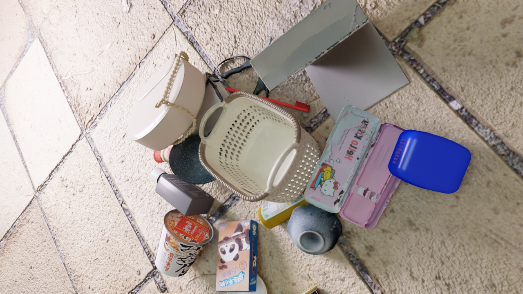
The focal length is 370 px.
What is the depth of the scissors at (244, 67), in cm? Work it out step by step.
Opposite edges: (269, 37), (268, 96)
Physical size across the view ~ 13.9 cm
Size in the image = sqrt((269 - 268)**2 + (96 - 37)**2) = 59 px
Distance = focal length * physical size / size in the image = 370 * 13.9 / 59 = 87.2 cm
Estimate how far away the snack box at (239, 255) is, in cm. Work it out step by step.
Opposite edges: (237, 220), (236, 291)
Physical size across the view ~ 15.7 cm
Size in the image = sqrt((237 - 236)**2 + (291 - 220)**2) = 71 px
Distance = focal length * physical size / size in the image = 370 * 15.7 / 71 = 81.8 cm
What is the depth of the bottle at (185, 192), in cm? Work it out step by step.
Opposite edges: (150, 175), (211, 207)
Physical size across the view ~ 17.0 cm
Size in the image = sqrt((211 - 150)**2 + (207 - 175)**2) = 69 px
Distance = focal length * physical size / size in the image = 370 * 17.0 / 69 = 91.2 cm
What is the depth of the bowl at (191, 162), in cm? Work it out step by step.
Opposite edges: (188, 136), (205, 183)
Physical size across the view ~ 12.1 cm
Size in the image = sqrt((205 - 188)**2 + (183 - 136)**2) = 50 px
Distance = focal length * physical size / size in the image = 370 * 12.1 / 50 = 89.5 cm
